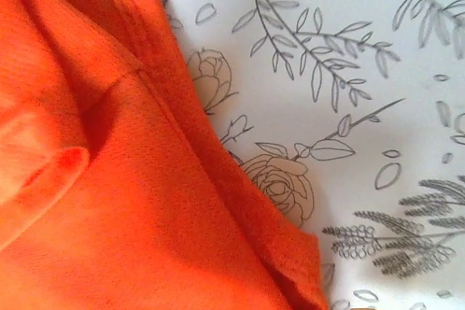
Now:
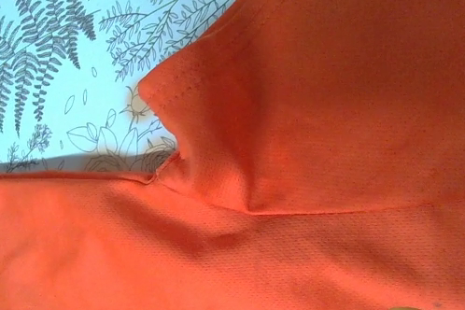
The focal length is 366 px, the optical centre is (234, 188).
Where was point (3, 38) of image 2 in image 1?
out of view
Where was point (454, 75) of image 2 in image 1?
out of view
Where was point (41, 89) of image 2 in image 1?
out of view
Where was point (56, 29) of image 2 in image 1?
out of view
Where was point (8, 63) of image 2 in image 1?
out of view
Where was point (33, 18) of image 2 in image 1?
out of view
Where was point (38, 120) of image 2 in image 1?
out of view
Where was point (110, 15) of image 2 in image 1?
out of view
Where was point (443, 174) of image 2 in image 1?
out of view
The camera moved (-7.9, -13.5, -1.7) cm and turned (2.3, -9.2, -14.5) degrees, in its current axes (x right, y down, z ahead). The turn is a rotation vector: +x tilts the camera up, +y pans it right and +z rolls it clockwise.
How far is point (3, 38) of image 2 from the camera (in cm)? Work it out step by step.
In image 1: out of view, so can't triangulate
Depth ≈ 24.1 cm
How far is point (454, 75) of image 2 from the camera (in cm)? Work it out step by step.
In image 1: out of view, so can't triangulate
Depth ≈ 12.8 cm
